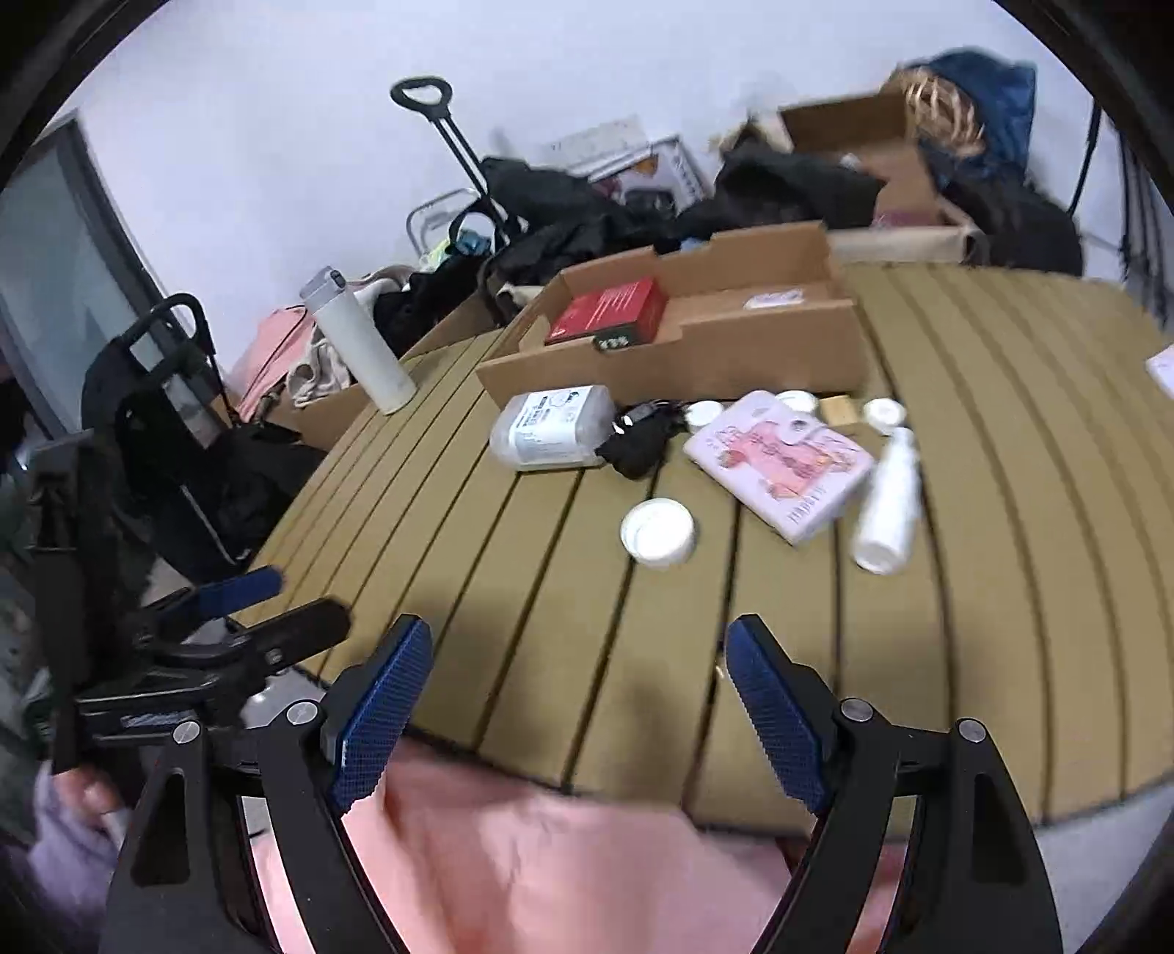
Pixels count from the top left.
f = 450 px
Question: If the lens is focused on the white bottle at pixel (888, 505), should I tell the photographer to turn the focus nearer or farther to sharpen the wipes pack?
Answer: farther

Question: With x increasing rightward in the image, would sorting the list [the white jar, the white bottle at pixel (888, 505)] by ascending x leave it unchanged?
Answer: yes

Question: In a swap of the white jar and the white thermos, is the white thermos's trip across the image toward the left or right?
Answer: right

Question: If this photo were flipped top-to-bottom, would the pink book be to the right or left of the white thermos?
Answer: right

Question: If the black pouch is struck on the side facing toward the white bottle at pixel (888, 505), which way does it get knocked from the camera's view, left or right?
Answer: left

Question: In a list sorted by increasing x-coordinate, would an object exactly at the image centre come before or after the pink book?
Answer: before

